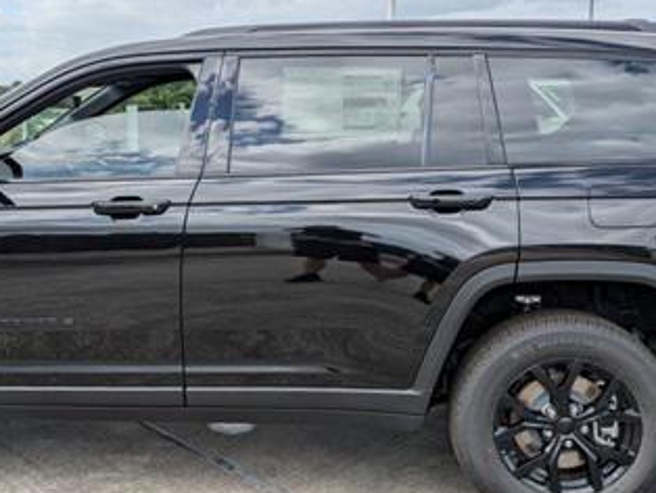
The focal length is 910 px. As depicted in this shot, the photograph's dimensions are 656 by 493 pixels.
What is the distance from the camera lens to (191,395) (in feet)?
11.1

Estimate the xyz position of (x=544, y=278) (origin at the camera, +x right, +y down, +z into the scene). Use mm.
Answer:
(744, 110, 3296)

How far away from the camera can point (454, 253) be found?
3.27 meters

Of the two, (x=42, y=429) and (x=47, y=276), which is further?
(x=42, y=429)

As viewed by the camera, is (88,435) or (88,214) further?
(88,435)

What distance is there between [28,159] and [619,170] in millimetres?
2165

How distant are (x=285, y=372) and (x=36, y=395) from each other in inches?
37.3

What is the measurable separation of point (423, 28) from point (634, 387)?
4.89 ft

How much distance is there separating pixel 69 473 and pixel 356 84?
194cm

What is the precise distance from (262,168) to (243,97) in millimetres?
290

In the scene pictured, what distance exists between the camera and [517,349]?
333 centimetres

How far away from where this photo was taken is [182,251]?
129 inches

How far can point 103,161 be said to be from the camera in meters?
3.42

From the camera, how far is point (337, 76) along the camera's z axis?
3409 millimetres

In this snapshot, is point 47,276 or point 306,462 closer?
point 47,276

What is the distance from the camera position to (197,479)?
3699 mm

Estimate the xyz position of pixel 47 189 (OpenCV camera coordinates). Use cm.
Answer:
(-105, -21, 332)

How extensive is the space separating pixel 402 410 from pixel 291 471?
0.68m

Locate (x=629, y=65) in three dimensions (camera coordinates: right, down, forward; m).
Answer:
(1.08, -0.65, 3.42)

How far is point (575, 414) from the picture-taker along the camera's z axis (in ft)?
11.1

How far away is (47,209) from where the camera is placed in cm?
328
